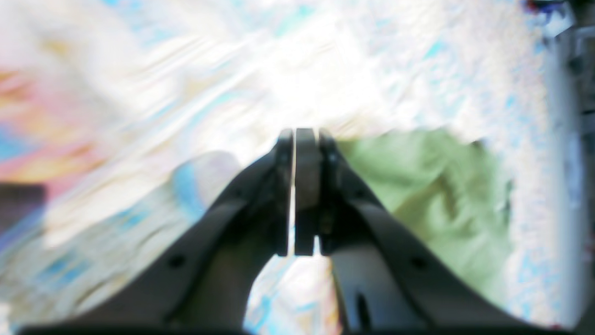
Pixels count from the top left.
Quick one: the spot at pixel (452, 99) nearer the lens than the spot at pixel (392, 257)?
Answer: No
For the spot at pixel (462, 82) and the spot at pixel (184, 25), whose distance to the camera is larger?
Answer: The spot at pixel (462, 82)
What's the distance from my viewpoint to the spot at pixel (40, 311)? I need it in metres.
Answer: 0.106 m
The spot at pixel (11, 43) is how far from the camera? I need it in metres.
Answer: 0.108 m
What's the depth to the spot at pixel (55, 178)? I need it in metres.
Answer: 0.112 m
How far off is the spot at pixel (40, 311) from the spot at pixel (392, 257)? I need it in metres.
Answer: 0.123 m
